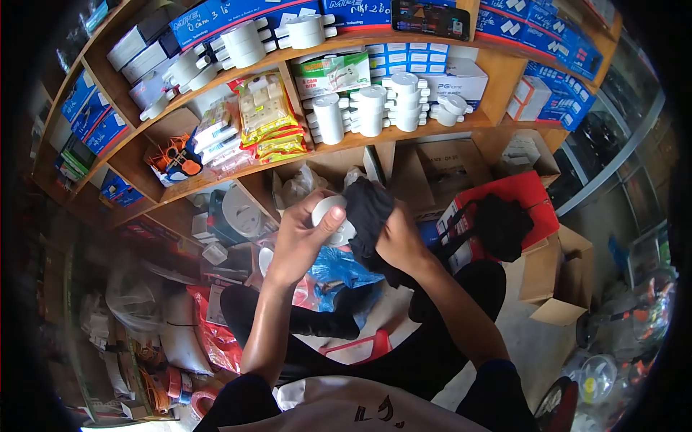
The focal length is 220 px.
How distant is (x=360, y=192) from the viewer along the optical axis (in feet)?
0.82

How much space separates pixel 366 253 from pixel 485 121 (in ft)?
2.23

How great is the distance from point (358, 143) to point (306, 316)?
1.855ft

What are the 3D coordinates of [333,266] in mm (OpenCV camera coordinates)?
(-37, 133, 590)

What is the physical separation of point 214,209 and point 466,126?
109.3 cm

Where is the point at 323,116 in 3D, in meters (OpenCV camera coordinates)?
(-0.058, -0.245, 0.502)

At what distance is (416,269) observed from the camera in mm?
276

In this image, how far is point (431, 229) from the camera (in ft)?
2.78

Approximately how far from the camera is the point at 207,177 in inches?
22.83

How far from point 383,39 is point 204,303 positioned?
1.23m

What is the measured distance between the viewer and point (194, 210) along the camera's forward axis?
905 millimetres

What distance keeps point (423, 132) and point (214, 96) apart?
0.65 m

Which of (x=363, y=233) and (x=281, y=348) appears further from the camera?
(x=281, y=348)

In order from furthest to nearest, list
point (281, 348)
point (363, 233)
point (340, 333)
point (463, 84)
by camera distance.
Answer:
point (340, 333) > point (463, 84) > point (281, 348) > point (363, 233)

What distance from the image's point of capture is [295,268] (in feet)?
0.86

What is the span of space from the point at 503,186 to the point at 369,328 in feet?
2.84

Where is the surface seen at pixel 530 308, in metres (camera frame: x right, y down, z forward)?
(1.040, 0.524, 0.858)

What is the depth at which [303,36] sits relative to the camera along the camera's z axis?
299mm

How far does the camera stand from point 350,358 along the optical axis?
91.9cm

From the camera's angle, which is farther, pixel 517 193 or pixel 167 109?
pixel 517 193

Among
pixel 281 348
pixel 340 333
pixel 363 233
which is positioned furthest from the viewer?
pixel 340 333

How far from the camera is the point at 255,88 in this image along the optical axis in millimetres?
466

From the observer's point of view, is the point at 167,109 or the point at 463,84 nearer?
the point at 167,109
